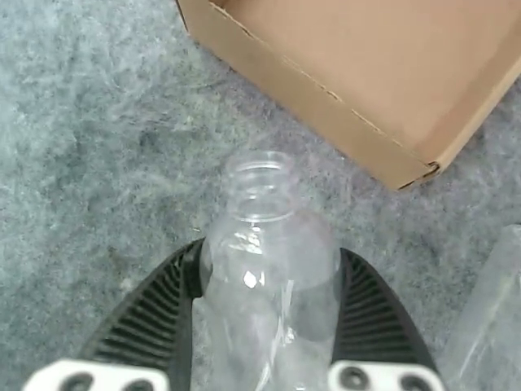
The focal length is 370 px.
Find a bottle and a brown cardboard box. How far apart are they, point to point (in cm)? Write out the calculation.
Bottle: at (270, 256), depth ≈ 11.7 cm
Brown cardboard box: at (396, 79), depth ≈ 21.1 cm
Gap across the image ≈ 11.3 cm
Depth gap = 21.1 − 11.7 = 9.4 cm
Total distance = √(gap across the image² + depth gap²) = √(11.3² + 9.4²) = 14.7 cm
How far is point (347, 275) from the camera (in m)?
0.11
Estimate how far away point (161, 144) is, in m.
0.21
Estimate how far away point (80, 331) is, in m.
0.20
